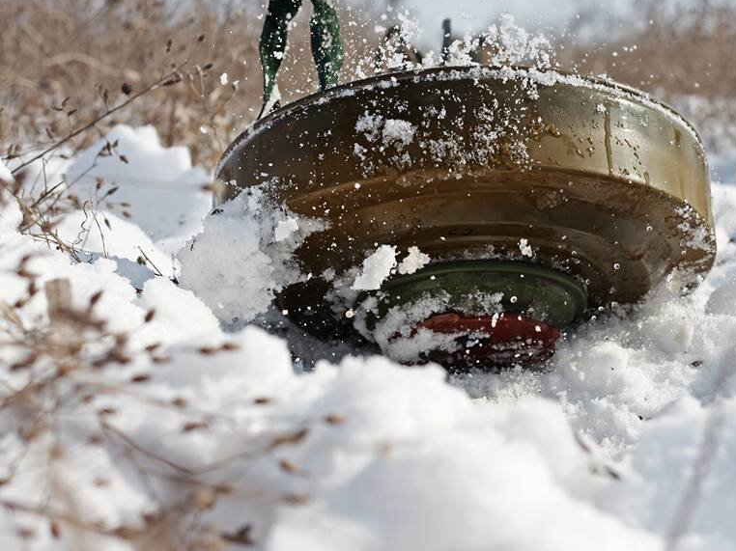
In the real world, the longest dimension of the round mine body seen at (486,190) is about 313 mm.
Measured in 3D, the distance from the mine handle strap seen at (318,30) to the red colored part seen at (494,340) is 252 mm.
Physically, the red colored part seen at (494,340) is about 95 mm in length.
